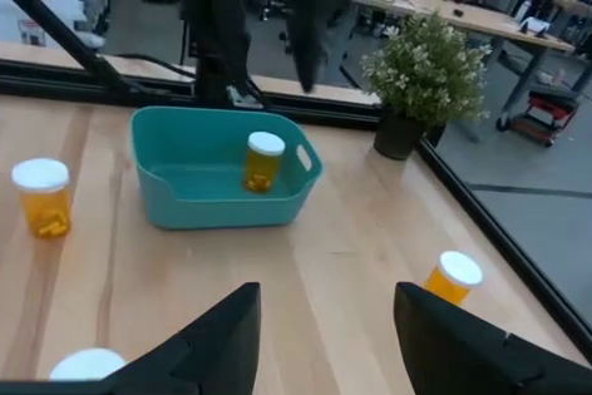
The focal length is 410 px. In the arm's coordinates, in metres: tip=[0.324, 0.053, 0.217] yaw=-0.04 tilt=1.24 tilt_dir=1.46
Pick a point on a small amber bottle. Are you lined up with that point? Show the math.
Small amber bottle: at (265, 143)
Going straight down, the gripper lands: below the picture
Gap right in the picture ≈ -0.007 m
Gap up in the picture ≈ 0.363 m
Picture right, in the arm's axes = (cos(yaw), sin(yaw)) = (cos(-0.04), sin(-0.04)) = (0.999, -0.040)
Picture up, in the arm's axes = (-sin(yaw), cos(yaw)) = (0.040, 0.999)
Move = gap right × picture right + gap up × picture up = -0.007 × (0.999, -0.040) + 0.363 × (0.040, 0.999) = (0.008, 0.363) m
Goal = tip + move = (0.324, 0.053) + (0.008, 0.363) = (0.332, 0.416) m
Length of the move = √(0.008² + 0.363²) = 0.363 m
Lined up (within 0.02 m)? 0.363 ≥ 0.02, so no
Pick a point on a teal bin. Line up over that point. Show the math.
Teal bin: at (190, 139)
Going straight down, the gripper lands: below the picture
Gap right in the picture ≈ -0.097 m
Gap up in the picture ≈ 0.381 m
Picture right, in the arm's axes = (cos(yaw), sin(yaw)) = (cos(-0.04), sin(-0.04)) = (0.999, -0.040)
Picture up, in the arm's axes = (-sin(yaw), cos(yaw)) = (0.040, 0.999)
Move = gap right × picture right + gap up × picture up = -0.097 × (0.999, -0.040) + 0.381 × (0.040, 0.999) = (-0.082, 0.384) m
Goal = tip + move = (0.324, 0.053) + (-0.082, 0.384) = (0.242, 0.437) m
Length of the move = √((-0.082)² + 0.384²) = 0.393 m
Lined up before moving (within 0.02 m)? 0.393 ≥ 0.02, so no
